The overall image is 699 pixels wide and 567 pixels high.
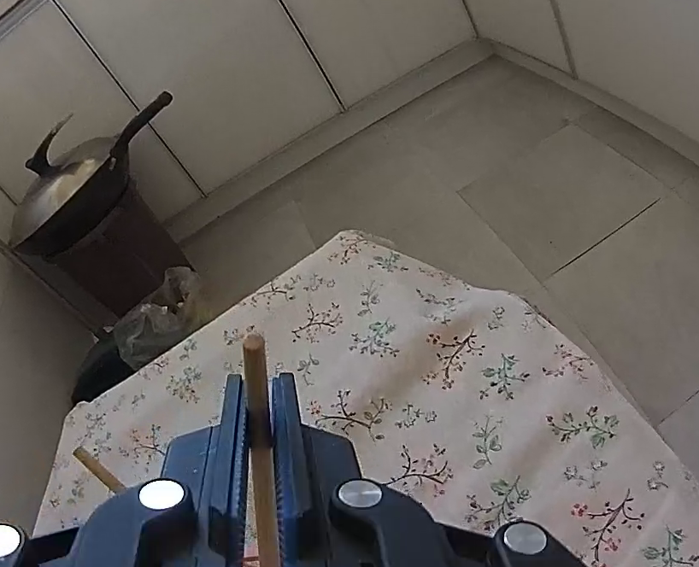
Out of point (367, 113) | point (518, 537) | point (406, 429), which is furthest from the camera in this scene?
point (367, 113)

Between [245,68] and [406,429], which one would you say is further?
[245,68]

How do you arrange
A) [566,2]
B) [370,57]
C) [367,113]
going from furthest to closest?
[367,113]
[370,57]
[566,2]

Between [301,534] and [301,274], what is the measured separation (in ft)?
1.693

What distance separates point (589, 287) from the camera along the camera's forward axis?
28.92 inches

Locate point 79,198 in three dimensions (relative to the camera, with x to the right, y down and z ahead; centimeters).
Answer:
(-48.3, -15.3, 85.2)

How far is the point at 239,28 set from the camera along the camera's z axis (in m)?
1.042

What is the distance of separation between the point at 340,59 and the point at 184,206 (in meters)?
0.531

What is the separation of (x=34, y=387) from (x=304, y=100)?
87.9 centimetres

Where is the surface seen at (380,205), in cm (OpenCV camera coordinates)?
(6.7, -16.2, 109.1)

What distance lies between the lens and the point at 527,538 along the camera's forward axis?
0.069m

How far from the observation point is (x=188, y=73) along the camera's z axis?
1.064m

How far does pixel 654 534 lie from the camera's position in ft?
0.890

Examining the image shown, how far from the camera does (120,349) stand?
0.901 meters

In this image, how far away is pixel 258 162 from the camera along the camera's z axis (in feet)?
4.137

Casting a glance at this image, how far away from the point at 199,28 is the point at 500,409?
100.0 centimetres

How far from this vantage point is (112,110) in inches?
41.49

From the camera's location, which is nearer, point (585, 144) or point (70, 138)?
point (585, 144)

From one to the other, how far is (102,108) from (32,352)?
56.3 cm

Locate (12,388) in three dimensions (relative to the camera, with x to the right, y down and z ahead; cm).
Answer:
(-61.1, 20.2, 81.1)

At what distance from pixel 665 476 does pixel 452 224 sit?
2.317 feet

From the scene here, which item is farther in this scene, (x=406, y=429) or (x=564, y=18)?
(x=564, y=18)

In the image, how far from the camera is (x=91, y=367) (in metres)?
0.983
